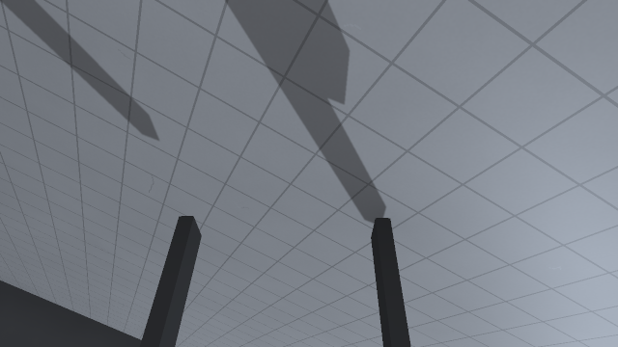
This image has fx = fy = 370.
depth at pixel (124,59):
0.112 meters.
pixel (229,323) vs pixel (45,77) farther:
Pixel (229,323).
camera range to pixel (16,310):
0.413 meters.
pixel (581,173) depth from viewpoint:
0.096 meters.
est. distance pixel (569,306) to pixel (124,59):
0.181 meters.
